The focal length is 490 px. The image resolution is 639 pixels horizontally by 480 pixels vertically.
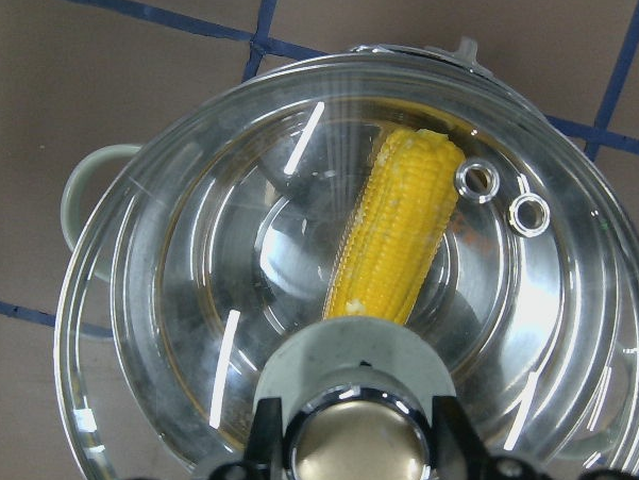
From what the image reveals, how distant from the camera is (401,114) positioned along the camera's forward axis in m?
0.242

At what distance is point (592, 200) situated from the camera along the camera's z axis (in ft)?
0.685

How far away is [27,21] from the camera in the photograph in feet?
1.105

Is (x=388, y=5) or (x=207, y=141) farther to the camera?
(x=388, y=5)

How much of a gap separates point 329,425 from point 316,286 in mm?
180

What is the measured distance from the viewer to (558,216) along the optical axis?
0.232 meters

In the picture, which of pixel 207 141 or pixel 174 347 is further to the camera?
pixel 174 347

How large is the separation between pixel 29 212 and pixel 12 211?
13 mm

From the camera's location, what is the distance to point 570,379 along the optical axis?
0.791 feet

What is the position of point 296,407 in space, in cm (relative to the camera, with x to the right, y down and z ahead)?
(-0.7, 4.9, 14.5)

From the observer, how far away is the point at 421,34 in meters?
0.328

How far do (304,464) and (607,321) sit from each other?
165mm

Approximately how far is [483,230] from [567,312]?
71 mm

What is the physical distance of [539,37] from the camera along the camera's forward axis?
12.82 inches

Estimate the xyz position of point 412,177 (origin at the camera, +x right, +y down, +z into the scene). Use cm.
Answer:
(4.7, -3.2, 25.2)

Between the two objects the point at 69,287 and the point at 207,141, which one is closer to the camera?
the point at 69,287

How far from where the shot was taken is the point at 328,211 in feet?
0.999

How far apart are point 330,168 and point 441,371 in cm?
15.2

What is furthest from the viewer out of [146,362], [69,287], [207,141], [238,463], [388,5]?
[388,5]

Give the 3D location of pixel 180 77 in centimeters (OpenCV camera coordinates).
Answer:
(-9.6, -11.2, 34.0)

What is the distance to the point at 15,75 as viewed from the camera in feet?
1.131

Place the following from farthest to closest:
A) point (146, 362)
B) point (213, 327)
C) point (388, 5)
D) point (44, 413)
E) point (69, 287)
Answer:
point (44, 413)
point (388, 5)
point (213, 327)
point (146, 362)
point (69, 287)

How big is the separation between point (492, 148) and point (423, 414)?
145mm
